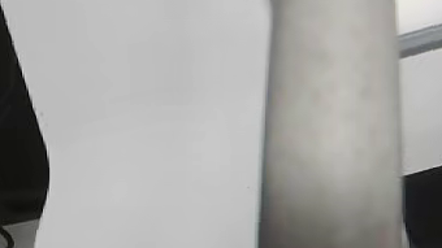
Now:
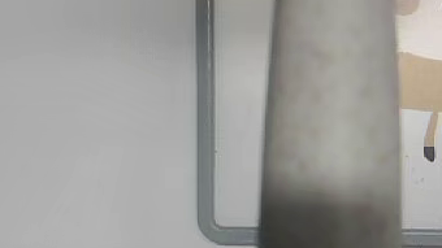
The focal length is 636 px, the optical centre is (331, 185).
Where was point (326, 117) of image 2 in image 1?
moved
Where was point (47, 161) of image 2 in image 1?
[130, 44]
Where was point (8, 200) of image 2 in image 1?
[104, 91]
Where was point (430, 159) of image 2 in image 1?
out of view
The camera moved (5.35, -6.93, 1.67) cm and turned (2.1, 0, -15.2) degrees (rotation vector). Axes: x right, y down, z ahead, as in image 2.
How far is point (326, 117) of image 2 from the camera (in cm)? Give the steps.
Same point in image 1: it moved, so can't triangulate
Depth ≈ 8.4 cm
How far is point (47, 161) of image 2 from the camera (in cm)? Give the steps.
Same point in image 1: (130, 44)
Lens distortion: small
With the camera's turn undone = (130, 44) rotated by (-2.1, 0, 15.2) degrees = (172, 21)
Disparity in y = 21 - 161 = -140 px
Pixels from centre = 21 - 185 = -164 px
Depth = (focal length × move down - pixels from centre × move ahead) / disparity = (636 × (-6.93) - (-164) × 1.67) / (-140) = (-4407.48 - (-273.88)) / (-140) = -4133.6 / (-140) = 29.5 cm
